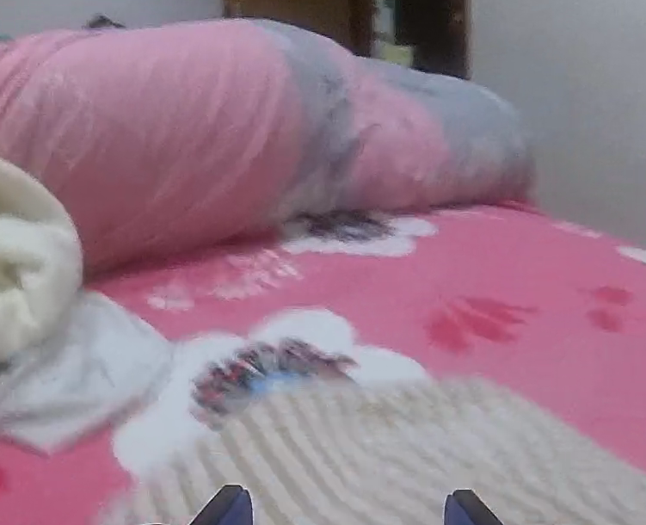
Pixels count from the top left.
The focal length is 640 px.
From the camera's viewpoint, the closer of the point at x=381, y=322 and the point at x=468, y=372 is the point at x=468, y=372.
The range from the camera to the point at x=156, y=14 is 2.297 m.
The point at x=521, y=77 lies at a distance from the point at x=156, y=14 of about 1.357 m.
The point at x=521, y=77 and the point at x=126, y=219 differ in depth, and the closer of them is the point at x=126, y=219.
